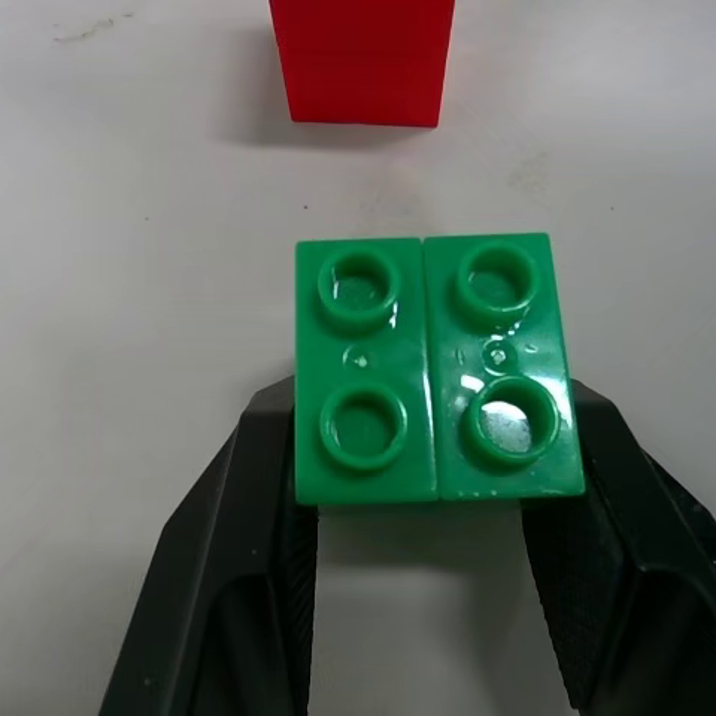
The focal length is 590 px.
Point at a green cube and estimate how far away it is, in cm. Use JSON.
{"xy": [434, 369], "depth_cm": 7.4}
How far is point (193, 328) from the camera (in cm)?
10.5
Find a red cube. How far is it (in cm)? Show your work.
Pixel: (363, 61)
Endpoints: (281, 64), (445, 64)
Size in pixels = 445 − 281 = 164 px
True size ≈ 2.9 cm
Depth = focal length × true size ÷ size in pixels = 590 × 2.9 ÷ 164 = 10.4 cm
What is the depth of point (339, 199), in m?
0.115
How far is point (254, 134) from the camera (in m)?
0.120
